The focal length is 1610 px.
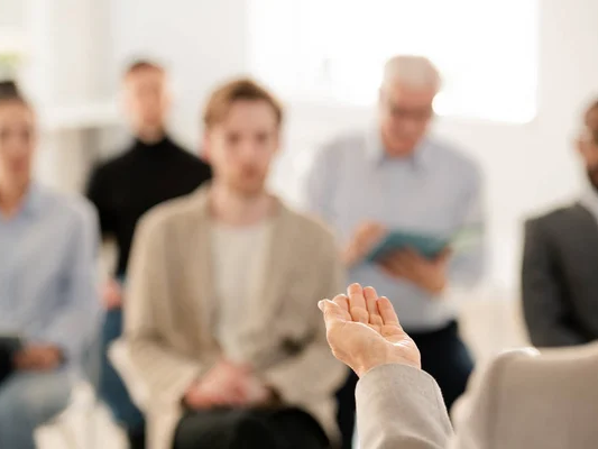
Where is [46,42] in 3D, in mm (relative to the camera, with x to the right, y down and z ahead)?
(-1009, -729, 6442)

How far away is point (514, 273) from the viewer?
5738 mm

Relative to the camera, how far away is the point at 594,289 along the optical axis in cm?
328

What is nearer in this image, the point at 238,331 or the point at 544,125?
the point at 238,331

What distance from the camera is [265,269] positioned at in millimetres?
3274

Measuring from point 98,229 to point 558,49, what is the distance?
1.91 meters

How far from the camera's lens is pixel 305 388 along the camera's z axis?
124 inches

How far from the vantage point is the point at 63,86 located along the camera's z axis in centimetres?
665

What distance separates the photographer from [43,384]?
3571 millimetres

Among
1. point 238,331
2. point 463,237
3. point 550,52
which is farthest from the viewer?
point 550,52

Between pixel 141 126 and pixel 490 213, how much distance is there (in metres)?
1.61

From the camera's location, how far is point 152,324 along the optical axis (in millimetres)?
3292

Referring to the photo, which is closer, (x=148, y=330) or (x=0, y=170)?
(x=148, y=330)

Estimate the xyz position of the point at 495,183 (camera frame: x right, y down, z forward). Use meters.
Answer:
(0.72, -0.15, 5.86)

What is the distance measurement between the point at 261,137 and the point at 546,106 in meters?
2.51

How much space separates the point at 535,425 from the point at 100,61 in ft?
19.5

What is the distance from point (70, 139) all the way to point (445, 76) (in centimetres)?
162

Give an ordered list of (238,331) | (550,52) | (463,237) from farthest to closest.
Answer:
(550,52) > (463,237) > (238,331)

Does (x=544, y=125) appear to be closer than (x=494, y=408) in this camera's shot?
No

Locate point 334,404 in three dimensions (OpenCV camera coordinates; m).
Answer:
(0.08, 0.38, 3.37)

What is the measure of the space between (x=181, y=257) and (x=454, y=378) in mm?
627

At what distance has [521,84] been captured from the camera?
603 cm

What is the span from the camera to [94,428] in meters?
4.72
